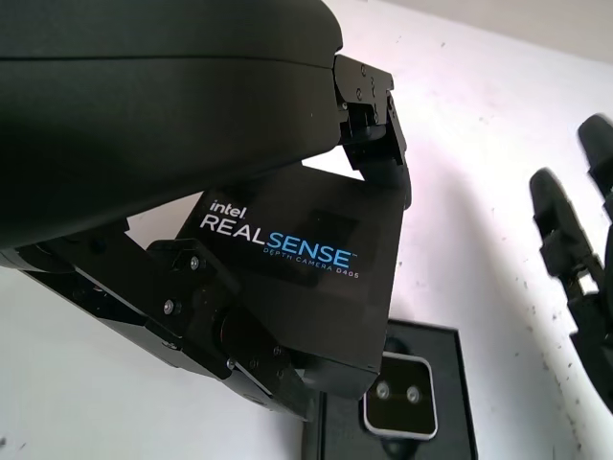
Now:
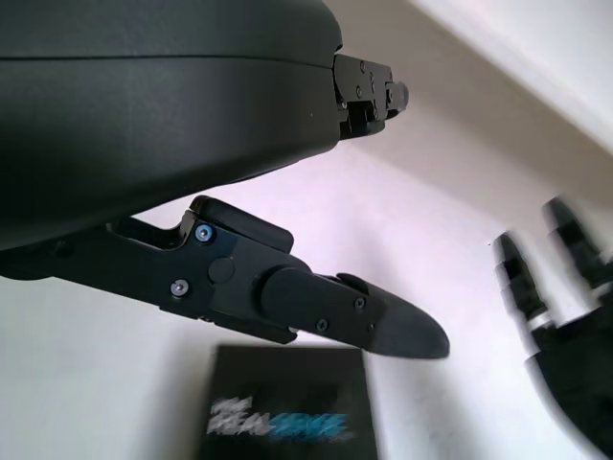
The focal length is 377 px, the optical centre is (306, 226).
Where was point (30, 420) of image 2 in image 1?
[124, 401]
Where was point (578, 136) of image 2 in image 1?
out of view
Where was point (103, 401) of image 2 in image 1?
[180, 382]
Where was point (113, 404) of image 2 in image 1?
[188, 385]
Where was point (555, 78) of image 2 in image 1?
out of view
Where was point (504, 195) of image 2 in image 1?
out of view
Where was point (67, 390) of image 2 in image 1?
[150, 374]
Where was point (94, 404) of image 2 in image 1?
[173, 386]
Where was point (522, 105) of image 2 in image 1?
out of view
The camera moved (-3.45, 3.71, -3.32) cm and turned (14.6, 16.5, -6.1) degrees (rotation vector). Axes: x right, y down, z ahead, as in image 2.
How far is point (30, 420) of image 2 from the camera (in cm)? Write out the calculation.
Same point in image 1: (124, 401)
Lens distortion: small
Corrected for the turn = (124, 401) rotated by (-14.6, -16.5, 6.1) degrees = (-132, 567)
Disparity in x = -132 - 30 = -162 px
Pixels from centre = -132 - 306 = -438 px
Depth = (focal length * move right - pixels from centre * move ahead) / disparity = (377 * (-3.45) - (-438) * (-3.32)) / (-162) = (-1300.65 - 1454.16) / (-162) = -2754.81 / (-162) = 17.0 cm
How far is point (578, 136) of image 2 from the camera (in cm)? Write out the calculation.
Same point in image 1: out of view, so can't triangulate
Depth by eye ~ 47.0 cm
